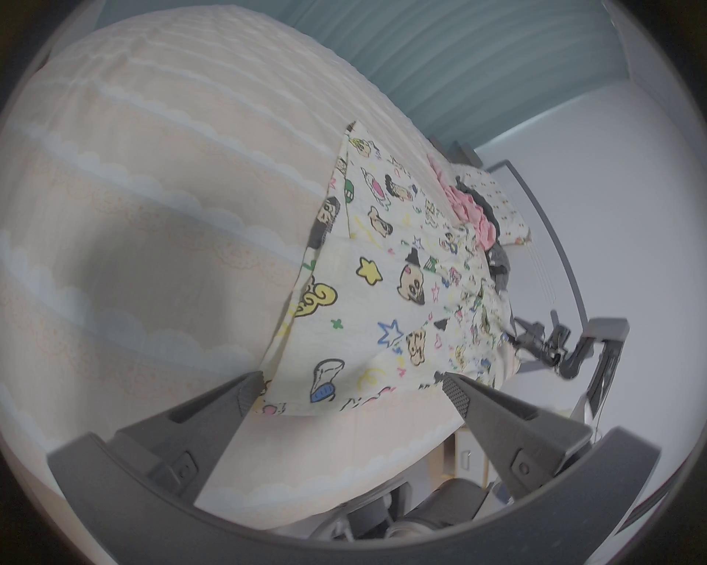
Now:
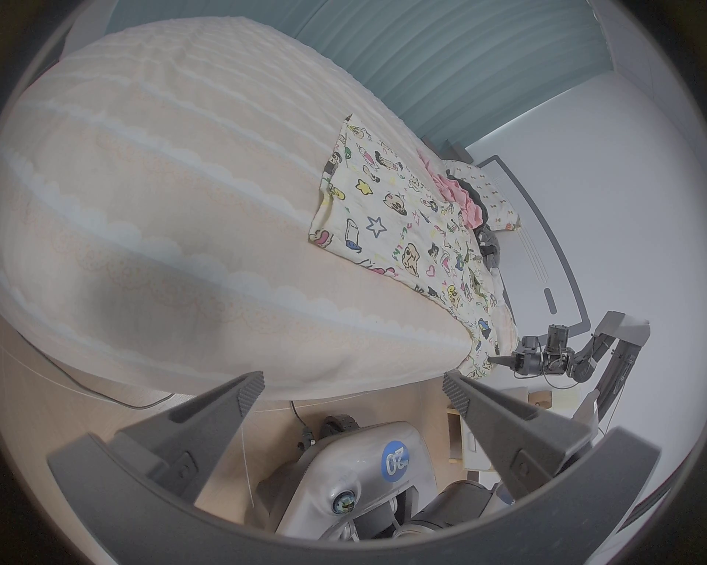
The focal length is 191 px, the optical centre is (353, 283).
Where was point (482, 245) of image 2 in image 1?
[492, 265]
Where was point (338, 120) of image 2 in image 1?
[337, 131]
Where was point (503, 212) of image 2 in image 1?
[514, 225]
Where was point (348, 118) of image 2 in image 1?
[351, 127]
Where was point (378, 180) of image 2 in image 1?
[390, 230]
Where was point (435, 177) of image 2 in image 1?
[447, 189]
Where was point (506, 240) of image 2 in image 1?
[516, 255]
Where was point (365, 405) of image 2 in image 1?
hidden
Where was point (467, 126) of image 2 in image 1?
[477, 127]
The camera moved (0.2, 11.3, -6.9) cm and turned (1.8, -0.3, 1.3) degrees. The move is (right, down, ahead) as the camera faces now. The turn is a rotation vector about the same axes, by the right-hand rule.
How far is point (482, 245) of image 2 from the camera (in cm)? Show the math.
Match in image 1: (492, 265)
Lens distortion: too large to triangulate
Estimated depth ~ 85.4 cm
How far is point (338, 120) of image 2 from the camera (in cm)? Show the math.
Match in image 1: (337, 131)
Lens distortion: too large to triangulate
Estimated depth ~ 31.2 cm
